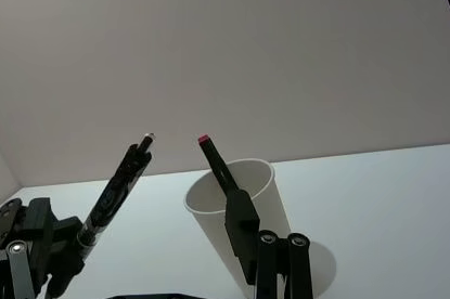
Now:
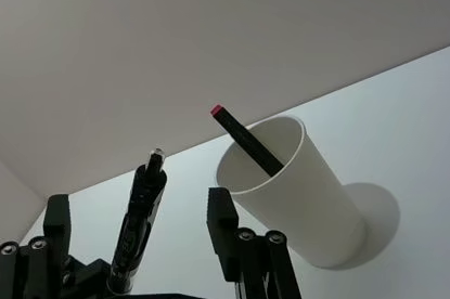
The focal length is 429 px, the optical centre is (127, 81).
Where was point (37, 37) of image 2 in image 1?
[59, 32]
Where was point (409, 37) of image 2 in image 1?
[388, 123]
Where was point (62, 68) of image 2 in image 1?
[73, 67]
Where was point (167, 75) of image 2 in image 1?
[167, 99]
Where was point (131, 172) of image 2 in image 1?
[109, 180]
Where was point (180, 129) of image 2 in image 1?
[165, 151]
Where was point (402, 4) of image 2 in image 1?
[389, 93]
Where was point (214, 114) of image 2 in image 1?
[200, 141]
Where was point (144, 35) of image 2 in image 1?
[157, 57]
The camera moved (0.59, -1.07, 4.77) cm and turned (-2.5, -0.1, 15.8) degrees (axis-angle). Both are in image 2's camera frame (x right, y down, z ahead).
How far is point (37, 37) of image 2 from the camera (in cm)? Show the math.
Same point in image 1: (59, 32)
Lens distortion: small
With the camera's turn undone = (59, 32) rotated by (2.5, 0.1, -15.8) degrees = (46, 34)
Disparity in x = 46 − 37 = 9 px, too small to triangulate
Depth by eye ≈ 70.0 cm
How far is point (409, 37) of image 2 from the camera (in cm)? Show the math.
Same point in image 1: (388, 123)
Lens distortion: small
With the camera's turn undone = (388, 123) rotated by (2.5, 0.1, -15.8) degrees = (388, 32)
Disparity in x = 388 − 409 = -21 px
Pixels from centre = 388 − 127 = 261 px
Depth = (focal length × move right − pixels from centre × move ahead) / disparity = (429 × 0.59 − 261 × 4.77) / (-21) = (253.11 − 1244.97) / (-21) = -991.86 / (-21) = 47.2 cm
